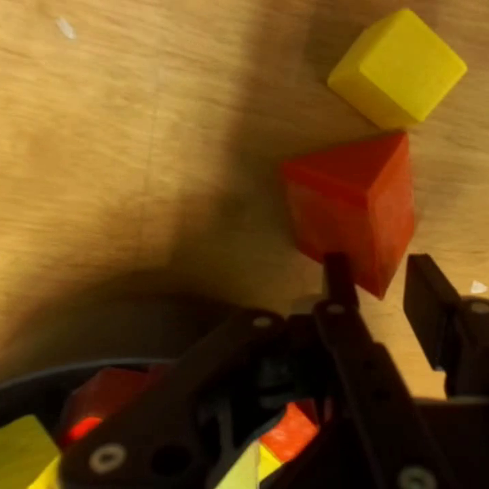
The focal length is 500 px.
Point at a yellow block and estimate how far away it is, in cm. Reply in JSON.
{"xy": [407, 68], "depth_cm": 14.0}
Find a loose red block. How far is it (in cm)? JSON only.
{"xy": [332, 216], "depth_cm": 16.0}
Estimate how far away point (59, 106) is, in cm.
16.0
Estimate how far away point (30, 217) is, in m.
0.18
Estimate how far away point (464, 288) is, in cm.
21.5
